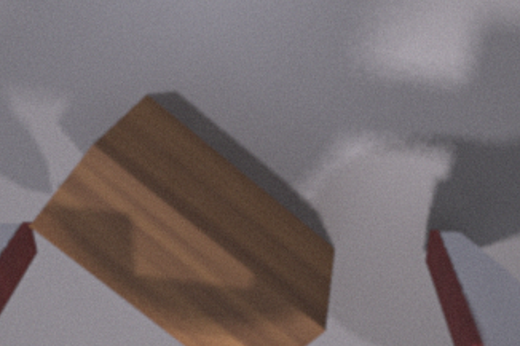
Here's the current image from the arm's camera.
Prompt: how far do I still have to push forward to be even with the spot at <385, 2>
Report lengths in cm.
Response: Approximately 0.8cm

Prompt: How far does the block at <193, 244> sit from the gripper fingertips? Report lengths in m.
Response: Approximately 0.022m

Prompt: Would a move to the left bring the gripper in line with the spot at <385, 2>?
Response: No

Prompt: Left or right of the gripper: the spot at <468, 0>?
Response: Right

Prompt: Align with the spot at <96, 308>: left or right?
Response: Left

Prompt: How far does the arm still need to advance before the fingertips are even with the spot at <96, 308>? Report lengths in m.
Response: Approximately 0.014m

